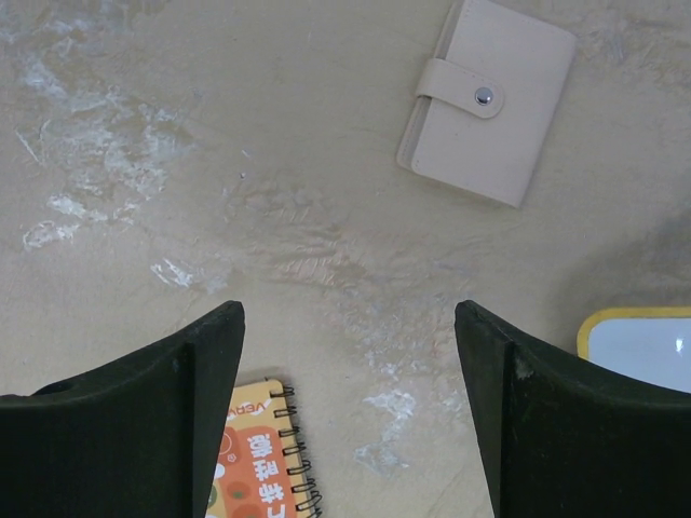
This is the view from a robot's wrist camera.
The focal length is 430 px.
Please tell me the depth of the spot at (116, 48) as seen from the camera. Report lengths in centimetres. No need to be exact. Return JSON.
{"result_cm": 24}
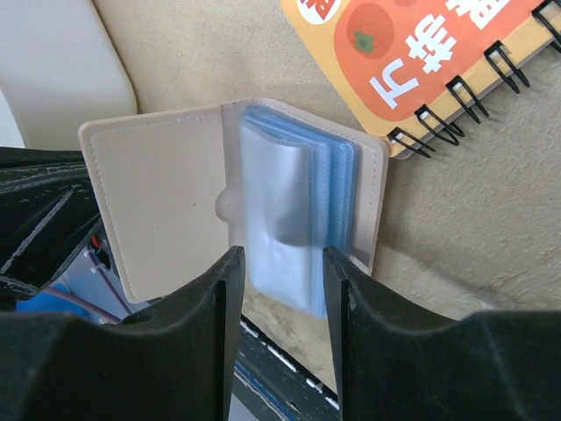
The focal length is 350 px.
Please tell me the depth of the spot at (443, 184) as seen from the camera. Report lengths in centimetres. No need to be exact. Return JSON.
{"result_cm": 13}
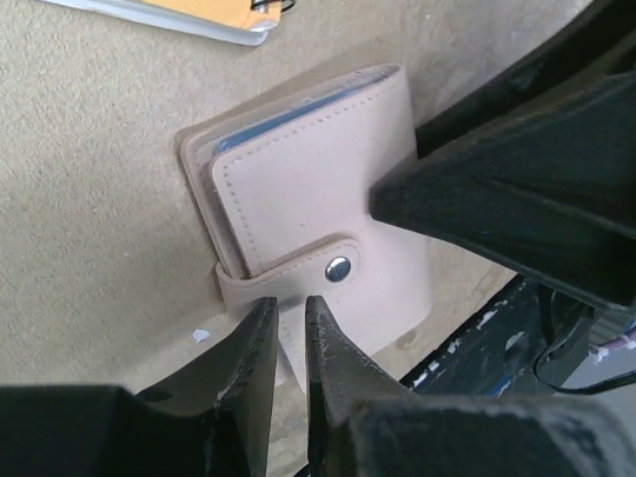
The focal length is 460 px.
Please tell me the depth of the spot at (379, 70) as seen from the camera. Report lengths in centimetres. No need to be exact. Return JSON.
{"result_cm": 15}
